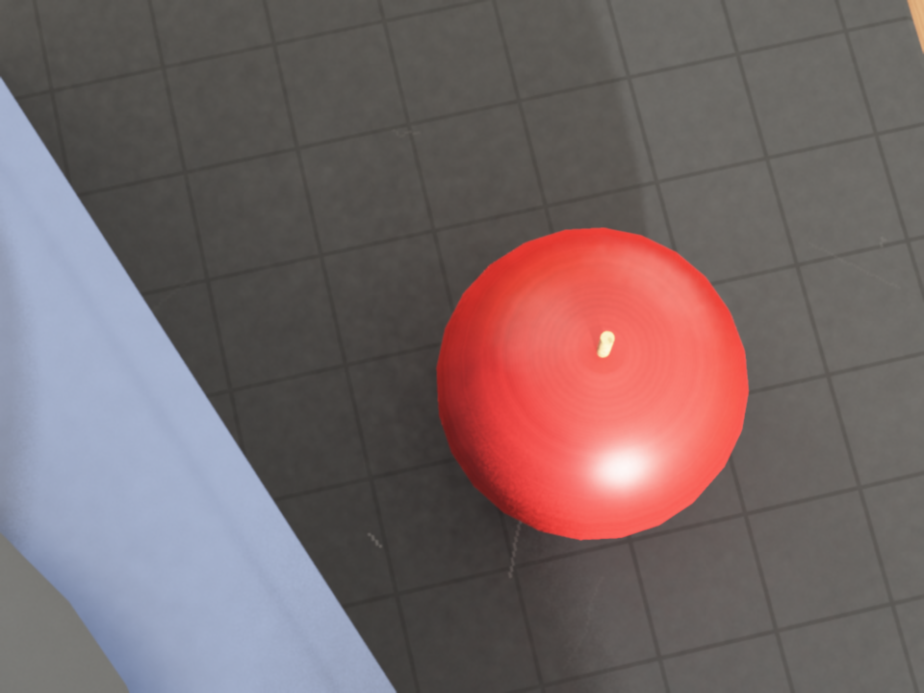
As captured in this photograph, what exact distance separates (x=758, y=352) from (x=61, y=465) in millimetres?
202

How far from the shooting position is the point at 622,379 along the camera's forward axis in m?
0.360

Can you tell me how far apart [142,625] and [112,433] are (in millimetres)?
27

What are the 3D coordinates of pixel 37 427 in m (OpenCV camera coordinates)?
(-0.058, 0.011, 0.261)

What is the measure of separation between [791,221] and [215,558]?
0.210 m

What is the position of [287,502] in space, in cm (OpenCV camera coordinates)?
(-3.8, 3.4, 41.2)

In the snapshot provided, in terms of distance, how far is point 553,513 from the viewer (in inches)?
14.64

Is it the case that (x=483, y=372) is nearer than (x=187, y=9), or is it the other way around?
(x=483, y=372)

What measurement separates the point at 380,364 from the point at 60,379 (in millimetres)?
161

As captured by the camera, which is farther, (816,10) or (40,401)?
(816,10)

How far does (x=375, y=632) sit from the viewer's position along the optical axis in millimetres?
406

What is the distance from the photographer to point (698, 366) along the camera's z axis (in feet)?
1.198

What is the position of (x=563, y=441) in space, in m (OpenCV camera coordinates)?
(0.019, 0.018, 0.361)

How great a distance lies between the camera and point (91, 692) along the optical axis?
23.3cm

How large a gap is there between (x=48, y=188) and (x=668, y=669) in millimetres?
193

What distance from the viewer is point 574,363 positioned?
0.361 m

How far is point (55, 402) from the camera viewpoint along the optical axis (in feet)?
0.859

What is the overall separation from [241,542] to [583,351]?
0.119 meters

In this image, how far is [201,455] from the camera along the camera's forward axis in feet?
0.852

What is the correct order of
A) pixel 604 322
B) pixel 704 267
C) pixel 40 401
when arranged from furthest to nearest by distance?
pixel 704 267 → pixel 604 322 → pixel 40 401

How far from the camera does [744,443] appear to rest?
416 mm

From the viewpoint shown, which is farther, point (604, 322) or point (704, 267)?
point (704, 267)

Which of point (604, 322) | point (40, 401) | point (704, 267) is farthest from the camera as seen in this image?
point (704, 267)
